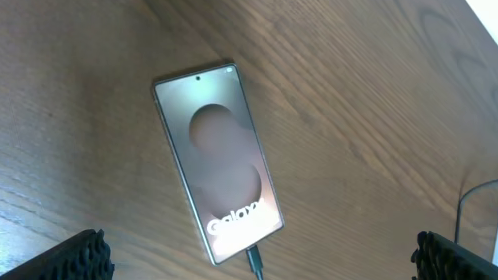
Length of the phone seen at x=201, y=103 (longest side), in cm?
around 16.1cm

